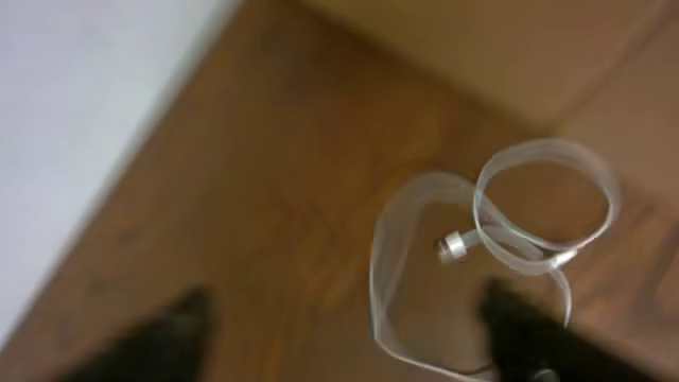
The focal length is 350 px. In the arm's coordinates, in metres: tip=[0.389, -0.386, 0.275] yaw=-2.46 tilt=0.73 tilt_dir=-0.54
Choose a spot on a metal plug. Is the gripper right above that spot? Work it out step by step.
Metal plug: pixel (454, 247)
Where the gripper would land: (418, 287)
Gap right in the image ≈ 0.039 m
Gap up in the image ≈ 0.040 m
Image right, in the arm's axes = (cos(yaw), sin(yaw)) = (cos(-2.46), sin(-2.46)) = (-0.777, -0.630)
Image up, in the arm's axes = (-sin(yaw), cos(yaw)) = (0.630, -0.777)
Move = gap right × image right + gap up × image up = 0.039 × (-0.777, -0.630) + 0.040 × (0.630, -0.777) = (-0.005, -0.056) m
New position = tip + move = (0.389, -0.386) + (-0.005, -0.056) = (0.384, -0.442) m
Distance to move = √((-0.005)² + (-0.056)²) = 0.056 m
Lined up (within 0.02 m)? 0.056 ≥ 0.02, so no
